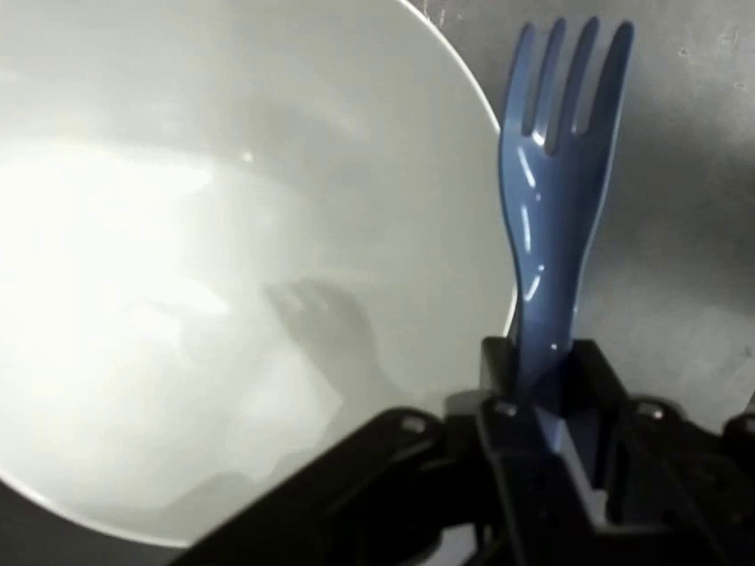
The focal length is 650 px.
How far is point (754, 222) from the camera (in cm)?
32.9
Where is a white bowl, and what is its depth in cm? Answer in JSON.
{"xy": [193, 253], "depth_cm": 24.5}
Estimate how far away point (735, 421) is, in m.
0.126
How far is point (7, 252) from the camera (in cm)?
19.5
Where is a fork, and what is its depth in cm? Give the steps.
Location: (554, 153)
Opposite edges: (501, 198), (600, 214)
Apparent span = sqrt((600 - 501)^2 + (214 - 198)^2) = 100 px
Physical span: about 2.4 cm
Depth = focal length * physical span / apparent span = 650 * 2.4 / 100 = 15.6 cm
